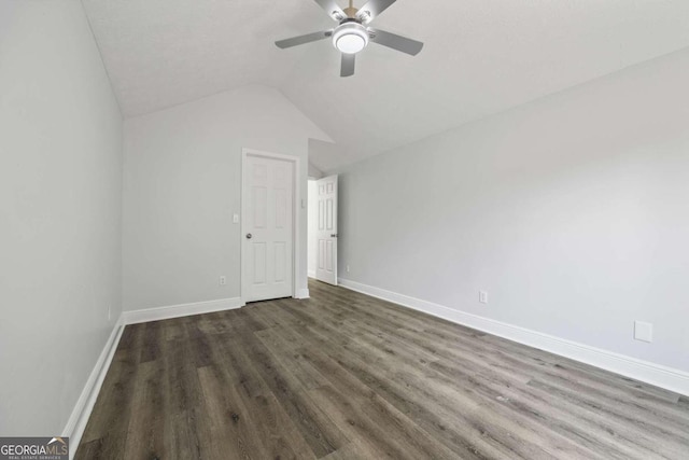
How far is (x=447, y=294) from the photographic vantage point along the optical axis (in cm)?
342

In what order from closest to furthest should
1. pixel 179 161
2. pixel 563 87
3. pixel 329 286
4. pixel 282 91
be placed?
pixel 563 87 < pixel 179 161 < pixel 282 91 < pixel 329 286

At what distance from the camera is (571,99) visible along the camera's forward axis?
2420 mm

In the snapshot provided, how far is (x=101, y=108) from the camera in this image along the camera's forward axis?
83.5 inches

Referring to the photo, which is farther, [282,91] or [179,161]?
[282,91]

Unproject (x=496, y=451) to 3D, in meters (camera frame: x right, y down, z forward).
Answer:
(0.76, 1.10, 1.37)

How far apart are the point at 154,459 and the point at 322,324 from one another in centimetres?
195

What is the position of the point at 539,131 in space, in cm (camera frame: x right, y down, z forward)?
(185, -93, 262)

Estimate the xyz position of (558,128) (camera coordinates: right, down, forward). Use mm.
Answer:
(1935, -916, 2502)

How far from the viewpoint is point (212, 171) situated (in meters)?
3.63

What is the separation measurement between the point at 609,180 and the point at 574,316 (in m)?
1.17

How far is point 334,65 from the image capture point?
10.3ft

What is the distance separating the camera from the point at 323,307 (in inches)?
150

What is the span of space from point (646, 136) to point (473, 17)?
5.19 feet

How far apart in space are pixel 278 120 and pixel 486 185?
9.83ft

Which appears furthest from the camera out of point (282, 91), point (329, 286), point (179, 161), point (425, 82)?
point (329, 286)

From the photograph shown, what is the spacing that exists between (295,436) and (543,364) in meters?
2.07

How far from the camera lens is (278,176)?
13.8ft

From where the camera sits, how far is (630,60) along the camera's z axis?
6.87 feet

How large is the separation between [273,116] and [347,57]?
2119 millimetres

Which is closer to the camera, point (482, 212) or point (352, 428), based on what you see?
point (352, 428)

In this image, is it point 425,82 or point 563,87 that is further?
point 425,82

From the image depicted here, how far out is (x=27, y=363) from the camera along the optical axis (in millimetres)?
978
